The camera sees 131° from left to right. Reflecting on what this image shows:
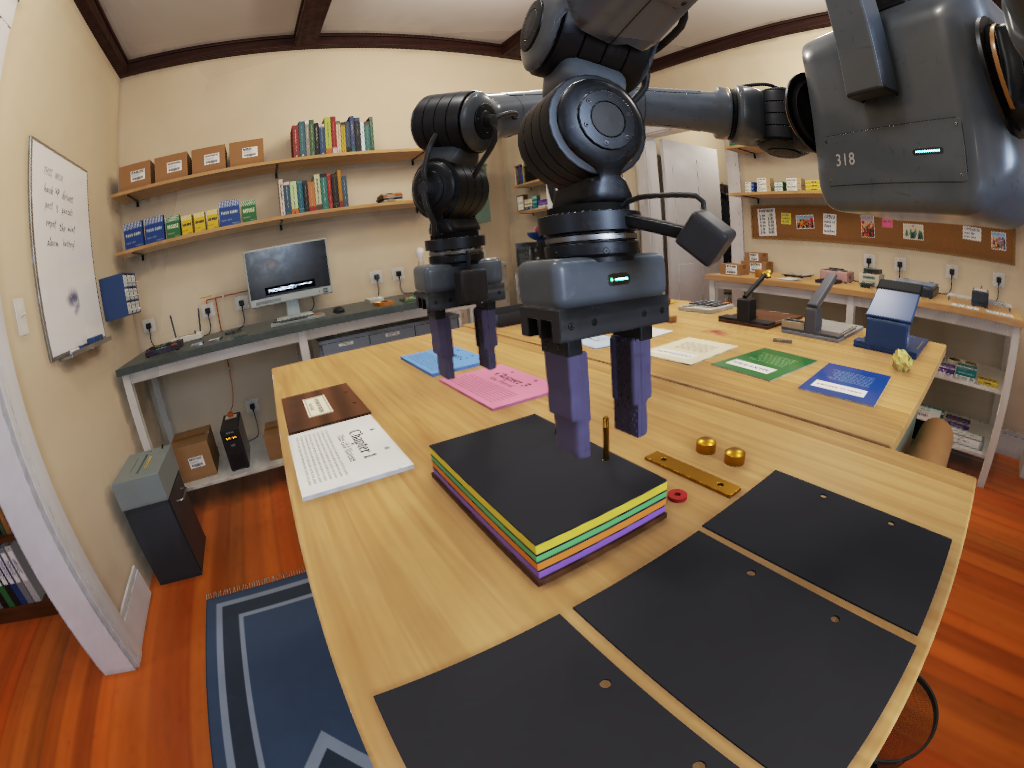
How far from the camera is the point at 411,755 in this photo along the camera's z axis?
183 mm

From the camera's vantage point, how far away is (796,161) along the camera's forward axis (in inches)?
93.39

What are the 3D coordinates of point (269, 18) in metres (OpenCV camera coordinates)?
(-1.391, -2.097, 1.702)

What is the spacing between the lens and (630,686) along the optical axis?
22.0cm

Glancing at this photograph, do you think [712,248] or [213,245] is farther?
[213,245]

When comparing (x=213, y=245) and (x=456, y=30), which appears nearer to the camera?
(x=213, y=245)

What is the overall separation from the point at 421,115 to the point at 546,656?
50.9cm

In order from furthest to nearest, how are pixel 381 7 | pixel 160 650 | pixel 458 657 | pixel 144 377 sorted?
pixel 381 7 > pixel 144 377 > pixel 160 650 > pixel 458 657

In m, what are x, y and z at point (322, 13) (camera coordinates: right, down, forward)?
(-1.044, -2.041, 1.723)

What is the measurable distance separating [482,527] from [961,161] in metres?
0.609

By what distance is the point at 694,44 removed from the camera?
2.590 metres

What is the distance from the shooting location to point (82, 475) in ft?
3.514

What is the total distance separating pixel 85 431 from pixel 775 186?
3895 mm

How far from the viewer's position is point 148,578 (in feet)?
4.503

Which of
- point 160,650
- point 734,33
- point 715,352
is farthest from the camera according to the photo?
point 734,33

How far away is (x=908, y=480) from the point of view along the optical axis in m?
0.352

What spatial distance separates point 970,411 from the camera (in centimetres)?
169.2

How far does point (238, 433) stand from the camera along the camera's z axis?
6.706ft

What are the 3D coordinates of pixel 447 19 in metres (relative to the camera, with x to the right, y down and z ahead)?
(-0.416, -2.348, 2.208)

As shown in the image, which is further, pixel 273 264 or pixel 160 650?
pixel 273 264

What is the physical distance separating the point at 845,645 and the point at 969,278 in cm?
287.4

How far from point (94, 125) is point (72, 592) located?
7.039ft

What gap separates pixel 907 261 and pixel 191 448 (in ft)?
13.898
